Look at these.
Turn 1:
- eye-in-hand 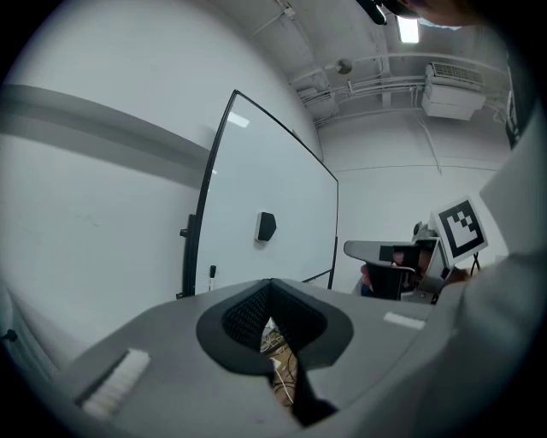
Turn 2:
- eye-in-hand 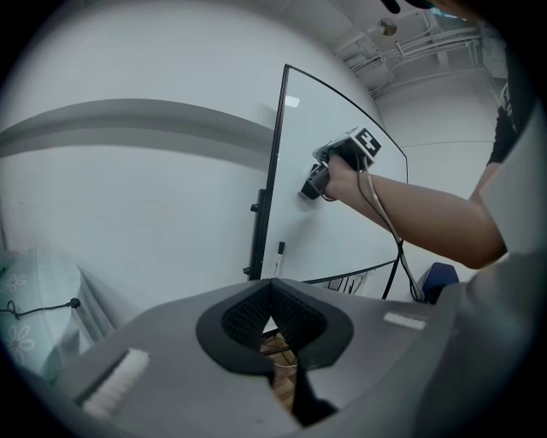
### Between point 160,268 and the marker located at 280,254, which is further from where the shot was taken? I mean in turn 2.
Point 160,268.

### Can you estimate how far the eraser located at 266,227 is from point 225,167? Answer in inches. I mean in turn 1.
Estimated: 10.7 inches.

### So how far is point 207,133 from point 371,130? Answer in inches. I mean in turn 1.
My estimate is 98.7 inches.

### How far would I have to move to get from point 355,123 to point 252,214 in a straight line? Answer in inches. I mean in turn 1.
Best guess: 102.1 inches.

